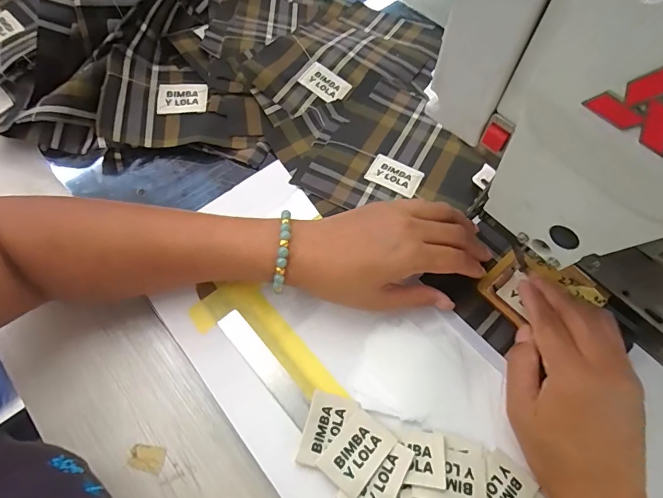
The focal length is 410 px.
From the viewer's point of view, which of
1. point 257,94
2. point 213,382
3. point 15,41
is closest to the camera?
point 213,382

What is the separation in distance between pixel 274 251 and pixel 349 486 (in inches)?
6.48

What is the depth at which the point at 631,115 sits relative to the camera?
0.554ft

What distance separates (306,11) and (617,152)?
0.449 m

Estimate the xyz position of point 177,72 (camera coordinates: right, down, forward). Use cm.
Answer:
(-15.9, -18.2, 42.0)

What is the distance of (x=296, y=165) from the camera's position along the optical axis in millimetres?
399

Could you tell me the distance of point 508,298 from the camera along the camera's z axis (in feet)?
1.116

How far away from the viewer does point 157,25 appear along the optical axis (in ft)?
1.358

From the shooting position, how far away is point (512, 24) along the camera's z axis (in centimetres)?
19.8

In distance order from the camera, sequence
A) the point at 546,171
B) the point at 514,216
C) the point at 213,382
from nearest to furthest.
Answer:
the point at 546,171 < the point at 514,216 < the point at 213,382

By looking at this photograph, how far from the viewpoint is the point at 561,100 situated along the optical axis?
0.190 m

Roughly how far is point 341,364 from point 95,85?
0.343 metres

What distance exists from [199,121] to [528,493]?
0.410 meters

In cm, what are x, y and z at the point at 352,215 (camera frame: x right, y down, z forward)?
(1.6, -2.6, 31.5)

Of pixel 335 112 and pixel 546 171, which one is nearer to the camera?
pixel 546 171

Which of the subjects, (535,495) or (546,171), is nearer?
(546,171)

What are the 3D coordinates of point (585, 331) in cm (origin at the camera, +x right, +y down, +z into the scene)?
(17.0, 5.5, 27.2)

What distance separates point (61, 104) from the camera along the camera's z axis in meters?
0.380

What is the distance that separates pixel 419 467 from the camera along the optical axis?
27.3 centimetres

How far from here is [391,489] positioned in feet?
0.871

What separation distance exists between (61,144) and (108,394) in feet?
0.799

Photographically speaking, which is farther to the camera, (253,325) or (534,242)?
(253,325)

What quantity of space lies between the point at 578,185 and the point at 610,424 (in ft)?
0.492
